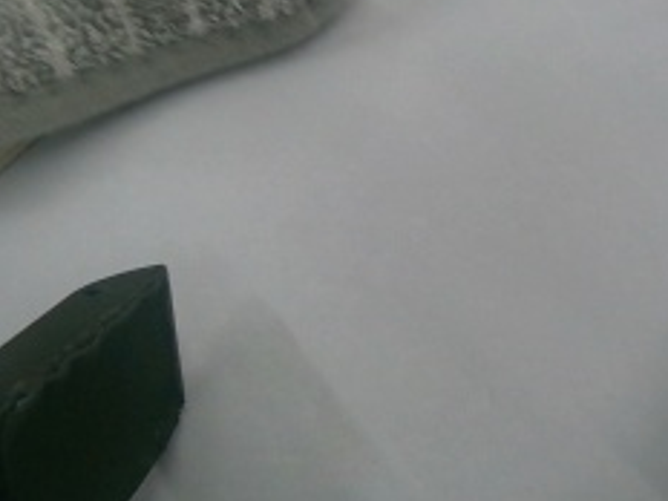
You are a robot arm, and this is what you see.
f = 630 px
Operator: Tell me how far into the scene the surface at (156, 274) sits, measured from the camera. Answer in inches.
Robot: 3.3 in
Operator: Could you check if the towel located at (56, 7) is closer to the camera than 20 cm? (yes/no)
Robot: Yes
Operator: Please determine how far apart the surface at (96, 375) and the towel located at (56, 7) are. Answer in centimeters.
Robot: 7.1 cm
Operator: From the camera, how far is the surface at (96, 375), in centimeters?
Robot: 7.0 cm
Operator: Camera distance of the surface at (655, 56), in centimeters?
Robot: 12.1 cm
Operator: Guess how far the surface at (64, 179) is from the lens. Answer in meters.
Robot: 0.123 m
